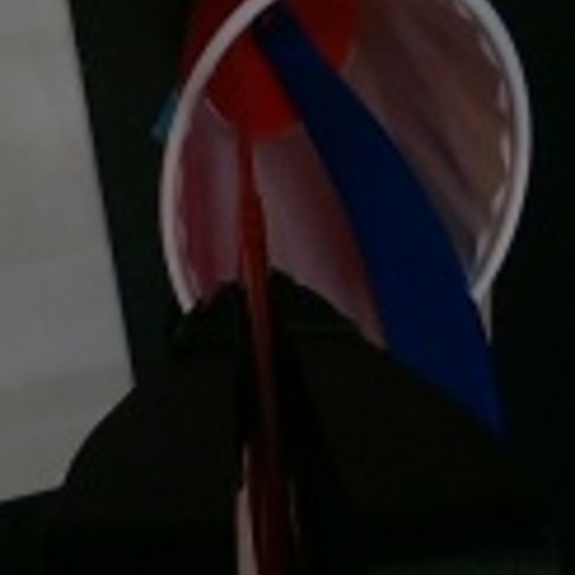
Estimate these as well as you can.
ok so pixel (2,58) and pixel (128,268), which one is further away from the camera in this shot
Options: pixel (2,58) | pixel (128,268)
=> pixel (128,268)
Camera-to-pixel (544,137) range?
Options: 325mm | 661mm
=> 325mm
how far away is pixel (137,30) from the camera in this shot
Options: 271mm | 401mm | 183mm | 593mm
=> 271mm
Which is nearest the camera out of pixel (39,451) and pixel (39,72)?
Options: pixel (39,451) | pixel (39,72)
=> pixel (39,72)
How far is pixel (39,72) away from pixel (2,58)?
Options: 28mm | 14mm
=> 14mm
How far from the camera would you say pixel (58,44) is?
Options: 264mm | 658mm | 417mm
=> 264mm
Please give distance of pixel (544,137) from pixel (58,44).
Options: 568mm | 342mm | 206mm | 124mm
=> 206mm
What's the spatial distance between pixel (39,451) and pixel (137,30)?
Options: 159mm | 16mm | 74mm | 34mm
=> 159mm
